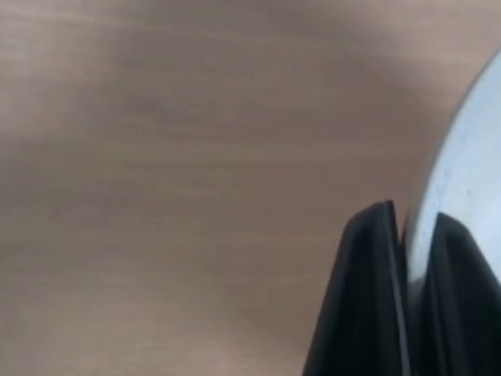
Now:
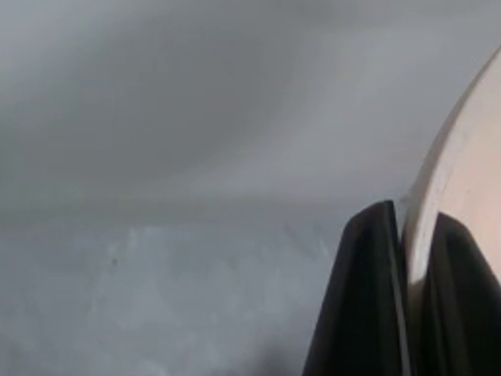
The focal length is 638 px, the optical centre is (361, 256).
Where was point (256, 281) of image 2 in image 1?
out of view
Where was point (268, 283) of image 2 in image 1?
out of view
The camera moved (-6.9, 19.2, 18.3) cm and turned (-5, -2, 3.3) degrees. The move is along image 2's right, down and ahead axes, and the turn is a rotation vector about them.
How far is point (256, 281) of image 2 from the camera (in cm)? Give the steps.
In image 1: out of view, so can't triangulate
Depth ≈ 72.6 cm
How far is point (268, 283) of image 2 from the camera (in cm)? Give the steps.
In image 1: out of view, so can't triangulate
Depth ≈ 73.0 cm
